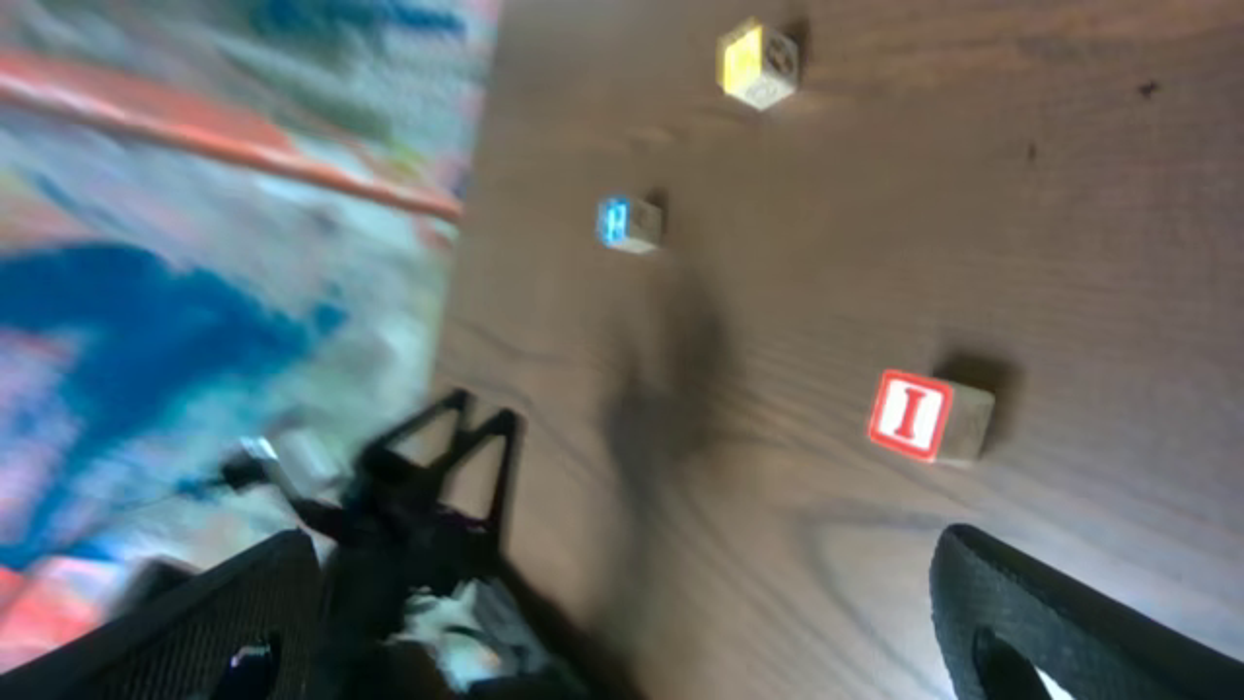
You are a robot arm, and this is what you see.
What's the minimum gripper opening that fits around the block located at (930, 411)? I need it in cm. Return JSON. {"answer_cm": 4.1}
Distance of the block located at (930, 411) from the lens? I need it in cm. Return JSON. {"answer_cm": 23.4}
